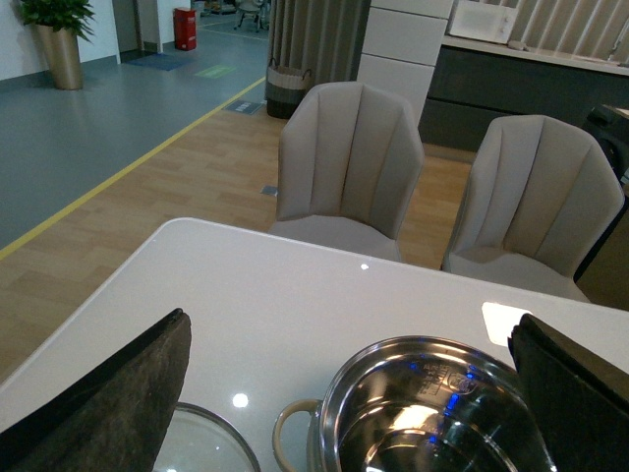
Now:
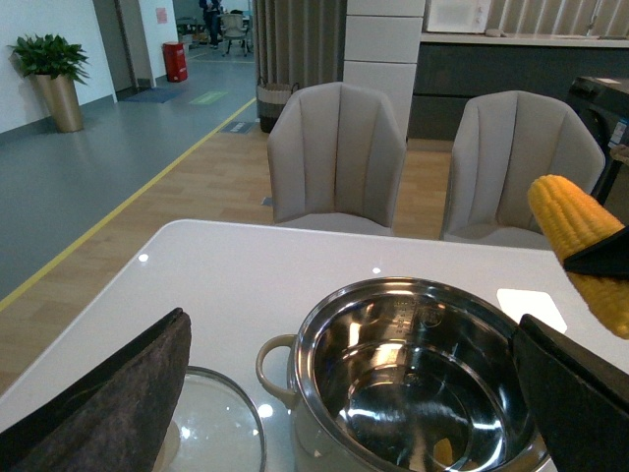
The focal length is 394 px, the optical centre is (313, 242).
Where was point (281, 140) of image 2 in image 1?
[294, 135]
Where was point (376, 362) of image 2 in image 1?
[401, 424]
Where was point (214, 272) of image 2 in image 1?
[218, 284]
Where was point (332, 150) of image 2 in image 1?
[345, 152]
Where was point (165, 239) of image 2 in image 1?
[167, 238]
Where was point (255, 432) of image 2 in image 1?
out of view
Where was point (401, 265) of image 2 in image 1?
[416, 298]
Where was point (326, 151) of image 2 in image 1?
[339, 153]
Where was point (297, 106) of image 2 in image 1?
[315, 102]
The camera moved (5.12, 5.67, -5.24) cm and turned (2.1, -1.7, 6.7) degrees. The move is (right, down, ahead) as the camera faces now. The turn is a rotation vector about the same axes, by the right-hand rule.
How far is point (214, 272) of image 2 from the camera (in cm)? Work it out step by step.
Same point in image 1: (218, 284)
Lens distortion: small
With the camera's turn undone = (218, 284) rotated by (-2.1, 1.7, -6.7) degrees = (236, 308)
Disparity in y = 308 - 272 = 36 px
Pixels from centre = 308 - 242 = 66 px
Depth = (focal length * move down - pixels from centre * move ahead) / disparity = (394 * 5.67 - 66 * (-5.24)) / 36 = (2233.98 - (-345.84)) / 36 = 2579.82 / 36 = 71.7 cm
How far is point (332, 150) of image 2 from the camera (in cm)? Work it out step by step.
Same point in image 1: (345, 152)
Lens distortion: small
With the camera's turn undone = (345, 152) rotated by (-2.1, 1.7, -6.7) degrees = (347, 163)
Disparity in x = 347 - 332 = 15 px
Pixels from centre = 347 - 313 = 34 px
Depth = (focal length * move right - pixels from centre * move ahead) / disparity = (394 * 5.12 - 34 * (-5.24)) / 15 = (2017.28 - (-178.16)) / 15 = 2195.44 / 15 = 146.4 cm
